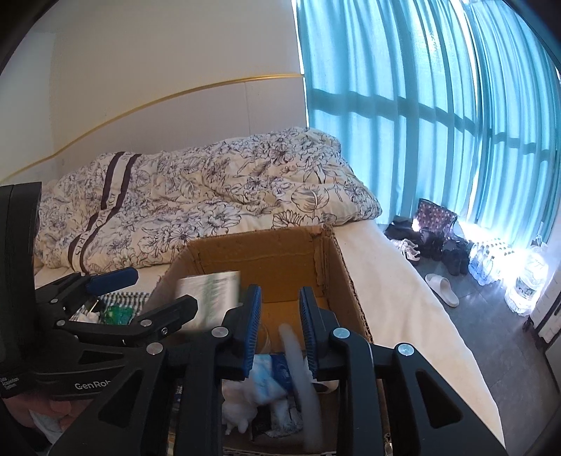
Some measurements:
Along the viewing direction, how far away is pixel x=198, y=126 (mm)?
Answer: 1074 millimeters
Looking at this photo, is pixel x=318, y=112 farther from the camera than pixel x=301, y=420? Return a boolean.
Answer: true
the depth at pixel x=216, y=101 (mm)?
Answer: 1017 millimeters
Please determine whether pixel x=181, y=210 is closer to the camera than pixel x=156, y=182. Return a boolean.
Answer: true
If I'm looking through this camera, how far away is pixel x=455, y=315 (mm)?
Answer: 855 millimeters
